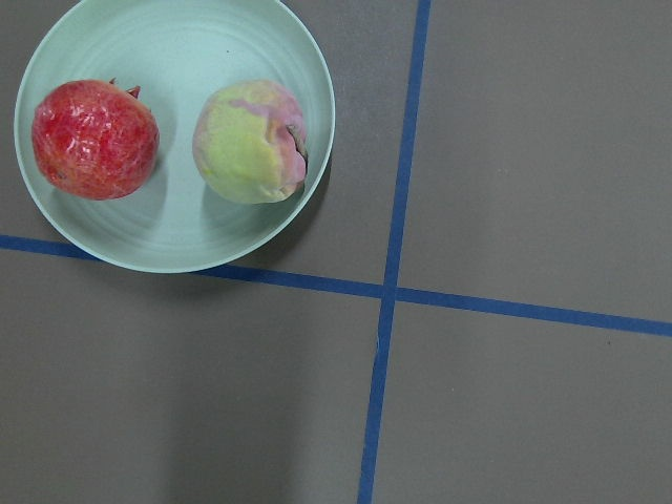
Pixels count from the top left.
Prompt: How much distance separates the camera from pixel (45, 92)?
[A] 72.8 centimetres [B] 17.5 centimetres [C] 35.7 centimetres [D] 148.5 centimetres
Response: C

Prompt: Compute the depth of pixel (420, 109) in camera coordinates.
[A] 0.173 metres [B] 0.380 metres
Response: B

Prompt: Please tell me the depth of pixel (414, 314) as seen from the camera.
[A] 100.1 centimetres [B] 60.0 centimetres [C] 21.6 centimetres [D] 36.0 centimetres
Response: D

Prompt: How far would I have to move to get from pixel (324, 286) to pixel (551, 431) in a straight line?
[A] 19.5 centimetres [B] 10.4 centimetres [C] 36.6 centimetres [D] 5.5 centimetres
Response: A

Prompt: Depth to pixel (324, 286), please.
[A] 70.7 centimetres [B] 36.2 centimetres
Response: B

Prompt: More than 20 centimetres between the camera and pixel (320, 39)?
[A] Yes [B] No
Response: A

